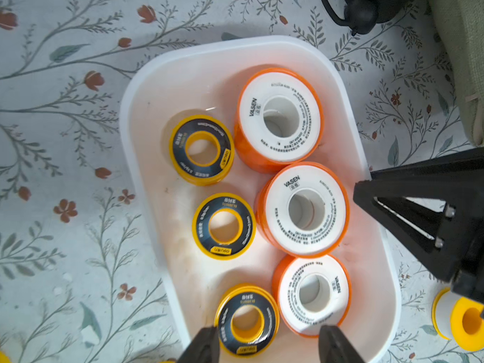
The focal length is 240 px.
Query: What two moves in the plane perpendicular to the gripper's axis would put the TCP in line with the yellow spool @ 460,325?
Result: 7.9 inches right and 5.4 inches down.
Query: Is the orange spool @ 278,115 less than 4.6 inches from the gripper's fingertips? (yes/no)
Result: No.
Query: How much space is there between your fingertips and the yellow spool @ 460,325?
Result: Roughly 10.5 inches.
